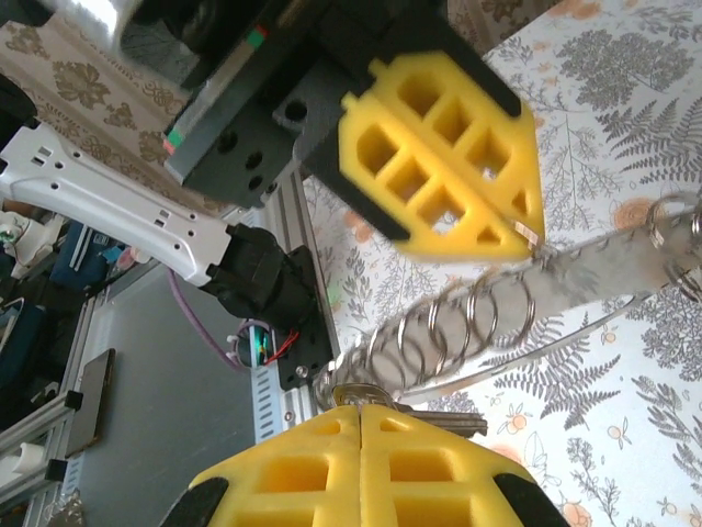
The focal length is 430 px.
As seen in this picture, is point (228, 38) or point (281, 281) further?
point (281, 281)

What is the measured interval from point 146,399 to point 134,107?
17.25 inches

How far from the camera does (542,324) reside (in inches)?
14.83

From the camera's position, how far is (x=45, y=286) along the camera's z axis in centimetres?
103.5

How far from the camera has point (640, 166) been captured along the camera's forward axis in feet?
1.318

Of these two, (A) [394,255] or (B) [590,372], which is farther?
(A) [394,255]

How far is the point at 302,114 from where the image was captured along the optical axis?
4.50 inches

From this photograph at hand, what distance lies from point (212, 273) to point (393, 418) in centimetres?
37.2

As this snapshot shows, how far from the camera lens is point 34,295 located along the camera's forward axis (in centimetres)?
103.6

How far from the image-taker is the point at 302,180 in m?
0.708

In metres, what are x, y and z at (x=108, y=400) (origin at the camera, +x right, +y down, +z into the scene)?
(-0.403, 0.224, 0.695)

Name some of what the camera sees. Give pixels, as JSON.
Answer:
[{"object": "flat metal strip", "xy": [614, 269]}]

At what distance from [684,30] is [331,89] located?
1.750ft

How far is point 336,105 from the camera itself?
0.358 ft

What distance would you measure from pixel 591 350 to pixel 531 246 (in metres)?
0.284

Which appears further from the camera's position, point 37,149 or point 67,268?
point 67,268

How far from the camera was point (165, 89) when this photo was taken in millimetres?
628

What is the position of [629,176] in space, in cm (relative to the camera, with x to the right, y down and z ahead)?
(26.1, -8.2, 40.2)
